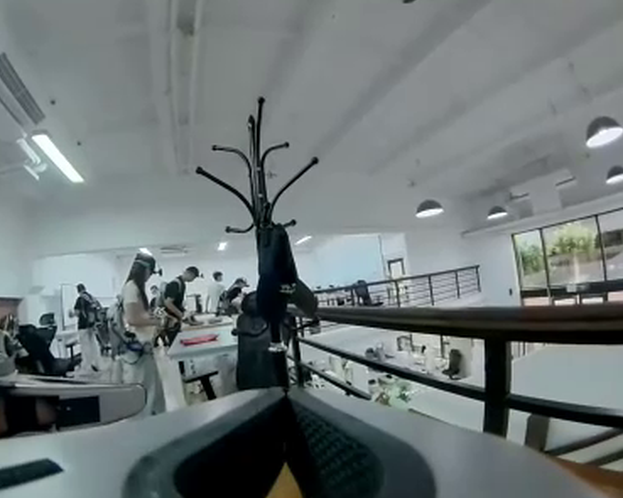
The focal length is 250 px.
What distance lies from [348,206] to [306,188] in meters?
0.89

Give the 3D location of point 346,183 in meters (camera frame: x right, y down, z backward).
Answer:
(0.674, -1.242, -4.773)

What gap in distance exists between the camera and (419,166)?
4.82 m

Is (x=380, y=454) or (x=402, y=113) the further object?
(x=402, y=113)

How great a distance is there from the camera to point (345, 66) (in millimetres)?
2743

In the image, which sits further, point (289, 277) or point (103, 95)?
point (103, 95)

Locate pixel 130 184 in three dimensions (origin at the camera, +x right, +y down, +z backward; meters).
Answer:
(-3.011, -1.134, -3.657)

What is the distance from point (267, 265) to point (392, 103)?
12.032 feet

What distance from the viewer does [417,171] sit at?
16.314 ft

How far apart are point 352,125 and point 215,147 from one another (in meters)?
3.35

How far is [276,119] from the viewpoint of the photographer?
345.3cm

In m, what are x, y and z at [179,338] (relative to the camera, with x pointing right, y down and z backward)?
(-1.276, 0.867, -2.197)

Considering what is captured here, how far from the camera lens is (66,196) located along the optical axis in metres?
3.21

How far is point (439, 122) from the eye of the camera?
376.0 cm

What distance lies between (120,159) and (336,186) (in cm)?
368.9

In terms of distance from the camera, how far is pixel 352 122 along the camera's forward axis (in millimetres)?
3663

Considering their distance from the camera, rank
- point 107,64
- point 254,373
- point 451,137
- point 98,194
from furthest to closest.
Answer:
point 451,137
point 98,194
point 107,64
point 254,373

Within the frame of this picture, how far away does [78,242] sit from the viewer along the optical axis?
3.34 m

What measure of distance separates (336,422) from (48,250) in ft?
17.67

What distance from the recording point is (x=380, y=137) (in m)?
4.07

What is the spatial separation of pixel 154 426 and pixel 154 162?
4548 millimetres

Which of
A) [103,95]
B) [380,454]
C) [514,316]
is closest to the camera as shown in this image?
[380,454]

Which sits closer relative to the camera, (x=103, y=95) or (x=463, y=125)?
(x=103, y=95)
